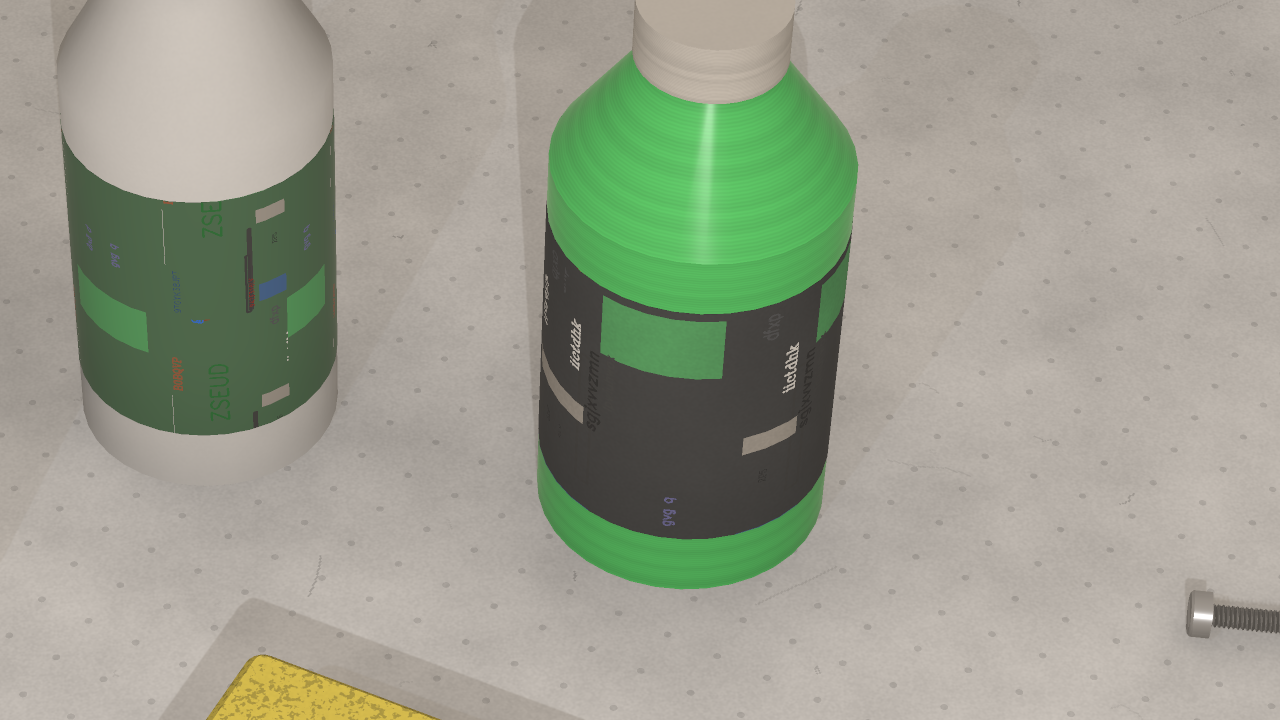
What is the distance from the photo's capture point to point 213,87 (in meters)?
0.75

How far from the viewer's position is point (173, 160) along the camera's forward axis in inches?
29.67

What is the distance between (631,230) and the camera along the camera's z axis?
0.74 metres

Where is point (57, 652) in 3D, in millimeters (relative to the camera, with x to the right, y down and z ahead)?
(-116, 58, 782)

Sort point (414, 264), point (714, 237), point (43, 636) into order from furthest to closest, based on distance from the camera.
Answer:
point (414, 264) > point (43, 636) > point (714, 237)

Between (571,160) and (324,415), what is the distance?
0.344 feet

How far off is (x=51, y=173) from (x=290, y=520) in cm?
12.1

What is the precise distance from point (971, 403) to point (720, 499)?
84mm

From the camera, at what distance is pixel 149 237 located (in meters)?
0.77

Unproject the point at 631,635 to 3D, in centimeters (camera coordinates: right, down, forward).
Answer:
(-0.2, 5.6, 79.2)

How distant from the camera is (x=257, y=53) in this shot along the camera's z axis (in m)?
0.75

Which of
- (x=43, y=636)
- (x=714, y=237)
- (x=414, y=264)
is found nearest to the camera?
(x=714, y=237)

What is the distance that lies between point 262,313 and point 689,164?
10.3 centimetres

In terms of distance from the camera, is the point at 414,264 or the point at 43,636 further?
the point at 414,264

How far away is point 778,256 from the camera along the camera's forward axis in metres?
0.74

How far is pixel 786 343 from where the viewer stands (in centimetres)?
76.0

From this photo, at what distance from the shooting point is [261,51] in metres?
0.75

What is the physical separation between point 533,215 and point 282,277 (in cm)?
10.9

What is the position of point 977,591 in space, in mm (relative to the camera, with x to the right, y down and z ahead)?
(69, 48, 804)

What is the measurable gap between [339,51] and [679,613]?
0.19m

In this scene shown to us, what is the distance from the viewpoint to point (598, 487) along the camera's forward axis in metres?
0.79

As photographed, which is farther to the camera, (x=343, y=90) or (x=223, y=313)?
(x=343, y=90)
